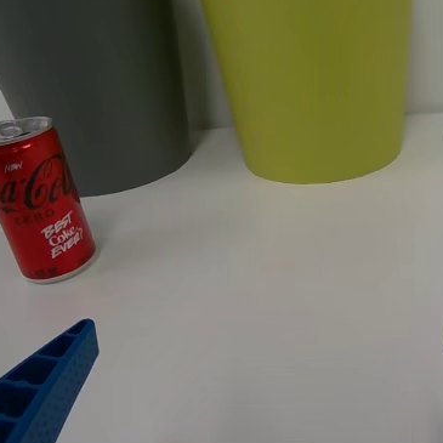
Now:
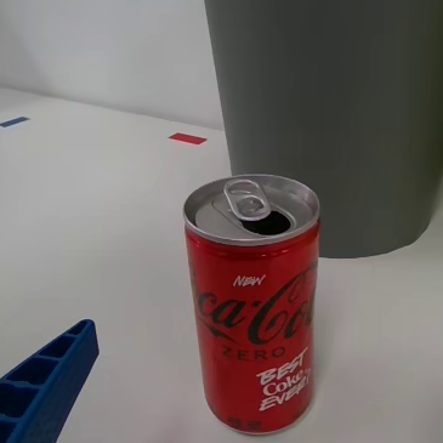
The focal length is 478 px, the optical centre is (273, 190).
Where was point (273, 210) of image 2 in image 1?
[25, 131]
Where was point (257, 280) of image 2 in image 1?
[19, 165]
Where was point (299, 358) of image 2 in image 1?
[67, 217]
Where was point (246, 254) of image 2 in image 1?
[6, 149]
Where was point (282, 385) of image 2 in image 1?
[61, 237]
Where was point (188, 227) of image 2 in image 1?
out of view
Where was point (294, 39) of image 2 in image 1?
[35, 41]
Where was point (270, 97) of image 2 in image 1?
[32, 85]
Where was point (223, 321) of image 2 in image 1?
[7, 199]
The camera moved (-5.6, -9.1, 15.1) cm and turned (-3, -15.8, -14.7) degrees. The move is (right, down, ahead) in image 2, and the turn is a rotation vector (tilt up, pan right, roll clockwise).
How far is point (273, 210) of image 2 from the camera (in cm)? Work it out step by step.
In image 1: (25, 131)
Lens distortion: small
Without the rotation = (25, 131) rotated by (3, 15.8, 14.7) degrees = (195, 72)
Disparity in y = 72 - 210 = -138 px
Pixels from centre = 72 - 190 = -118 px
Depth = (focal length * move down - pixels from centre * move ahead) / disparity = (478 * (-9.1) - (-118) * 15.1) / (-138) = (-4349.8 - (-1781.8)) / (-138) = -2568 / (-138) = 18.6 cm
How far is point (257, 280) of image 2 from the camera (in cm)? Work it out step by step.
In image 1: (19, 165)
Lens distortion: small
Without the rotation = (19, 165) rotated by (3, 15.8, 14.7) degrees = (183, 101)
Disparity in y = 101 - 280 = -179 px
Pixels from centre = 101 - 190 = -89 px
Depth = (focal length * move down - pixels from centre * move ahead) / disparity = (478 * (-9.1) - (-89) * 15.1) / (-179) = (-4349.8 - (-1343.9)) / (-179) = -3005.9 / (-179) = 16.8 cm
